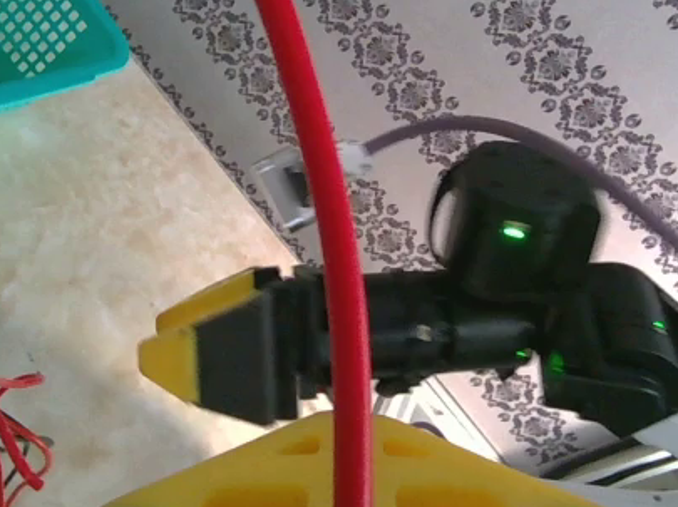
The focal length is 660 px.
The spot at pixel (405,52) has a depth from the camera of 676 mm.
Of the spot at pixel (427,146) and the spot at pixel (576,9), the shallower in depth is the spot at pixel (576,9).
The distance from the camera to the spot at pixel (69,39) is 544 mm.
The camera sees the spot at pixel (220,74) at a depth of 761 mm.
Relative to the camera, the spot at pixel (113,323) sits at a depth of 536 mm.
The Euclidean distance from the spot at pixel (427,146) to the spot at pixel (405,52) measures 104 mm.
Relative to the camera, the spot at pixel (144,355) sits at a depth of 301 mm.
